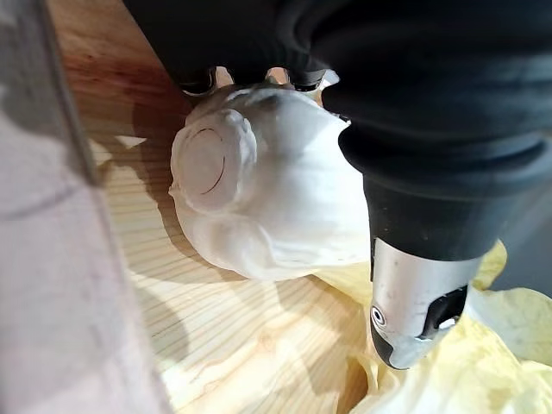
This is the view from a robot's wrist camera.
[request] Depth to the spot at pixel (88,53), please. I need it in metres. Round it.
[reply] 0.13 m
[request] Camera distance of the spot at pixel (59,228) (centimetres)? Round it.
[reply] 10 cm
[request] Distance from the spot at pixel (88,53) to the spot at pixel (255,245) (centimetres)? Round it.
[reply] 14 cm
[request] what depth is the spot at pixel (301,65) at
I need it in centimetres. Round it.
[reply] 9 cm
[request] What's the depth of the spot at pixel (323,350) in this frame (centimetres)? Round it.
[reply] 21 cm
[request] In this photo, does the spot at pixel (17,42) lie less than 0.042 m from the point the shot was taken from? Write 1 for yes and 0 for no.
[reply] 0
